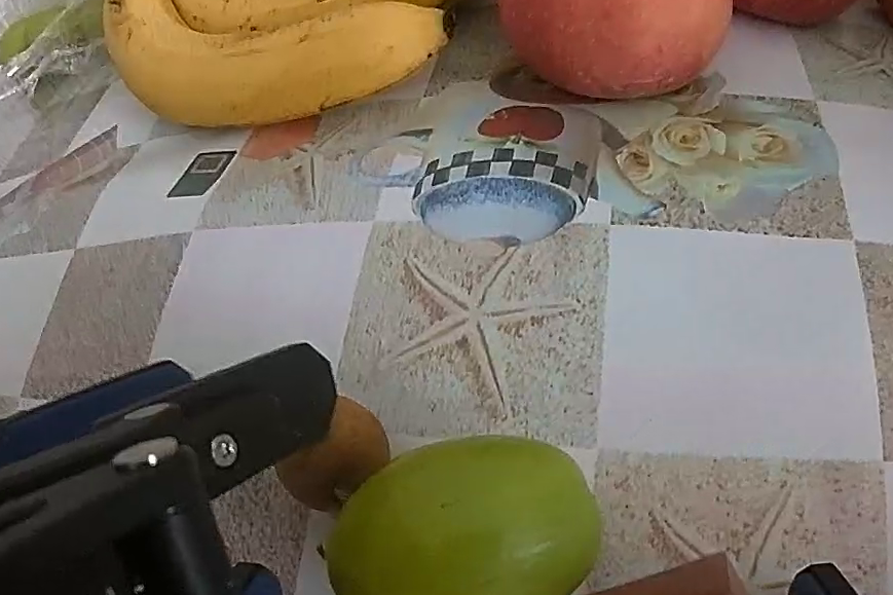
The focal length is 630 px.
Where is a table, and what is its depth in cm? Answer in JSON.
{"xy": [730, 345], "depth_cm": 14.3}
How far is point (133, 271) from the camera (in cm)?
18.0
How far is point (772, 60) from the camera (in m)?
0.19
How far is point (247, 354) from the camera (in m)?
0.16
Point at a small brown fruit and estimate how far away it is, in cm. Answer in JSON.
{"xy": [349, 453], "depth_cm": 13.0}
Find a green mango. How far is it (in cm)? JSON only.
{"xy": [468, 541], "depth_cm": 9.9}
